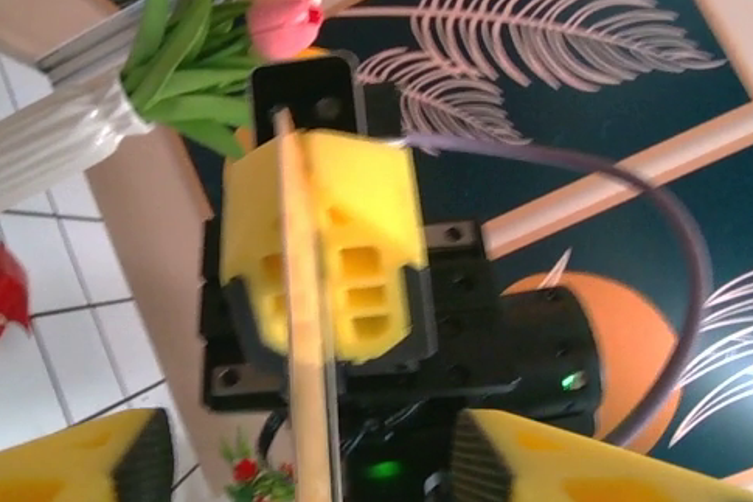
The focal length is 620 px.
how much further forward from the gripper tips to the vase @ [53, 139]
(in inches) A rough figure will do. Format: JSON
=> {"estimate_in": 13}
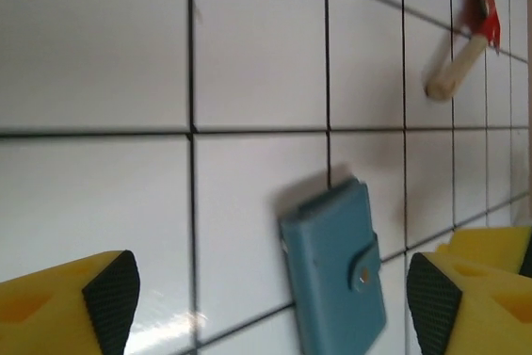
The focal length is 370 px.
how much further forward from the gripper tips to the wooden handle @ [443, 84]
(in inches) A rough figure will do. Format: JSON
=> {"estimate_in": 9}
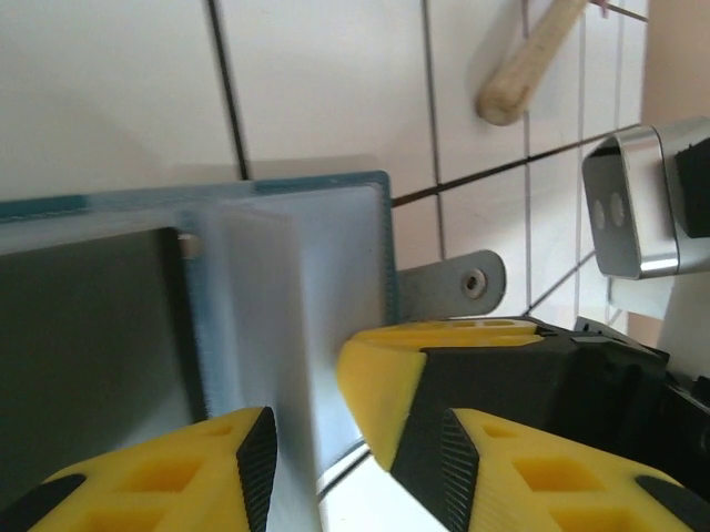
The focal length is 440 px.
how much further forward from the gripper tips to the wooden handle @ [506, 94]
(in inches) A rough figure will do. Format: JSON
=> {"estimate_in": 6}
